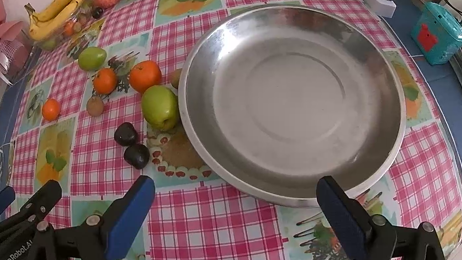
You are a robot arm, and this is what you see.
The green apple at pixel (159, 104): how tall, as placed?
About 0.031 meters.
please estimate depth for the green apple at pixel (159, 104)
About 0.180 meters.
